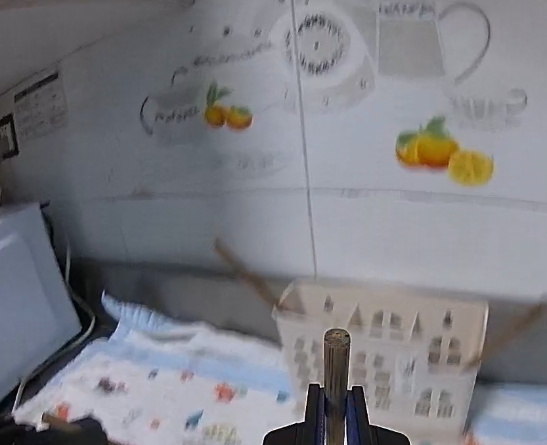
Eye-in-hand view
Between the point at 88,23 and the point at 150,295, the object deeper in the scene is the point at 150,295.
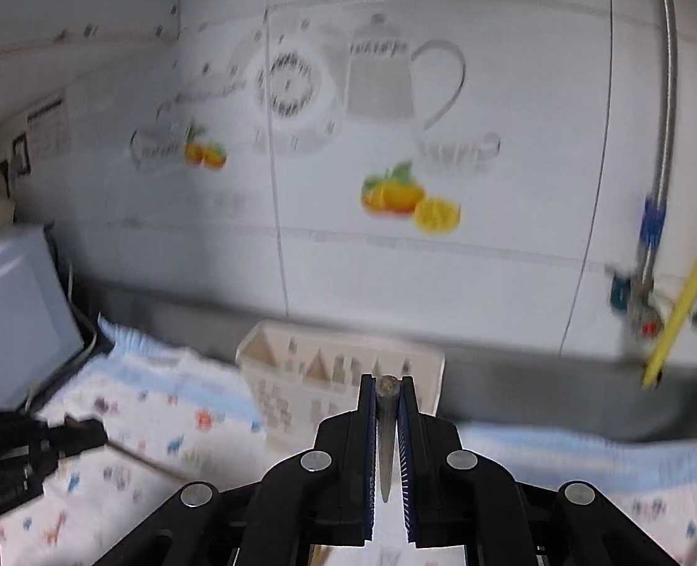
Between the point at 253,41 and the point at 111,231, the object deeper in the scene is the point at 111,231.
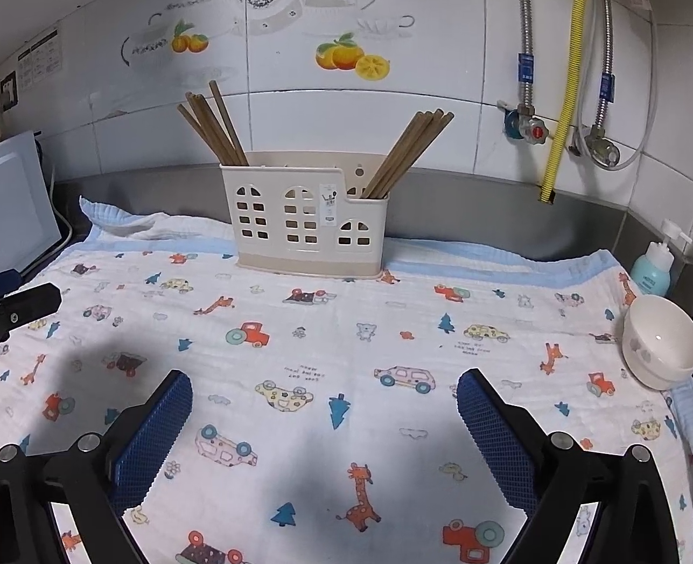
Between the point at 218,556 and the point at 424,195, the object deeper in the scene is the point at 424,195.
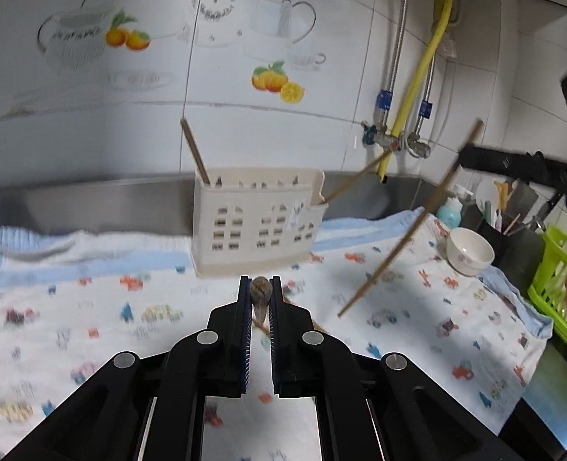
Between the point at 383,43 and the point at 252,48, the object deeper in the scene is the point at 383,43.
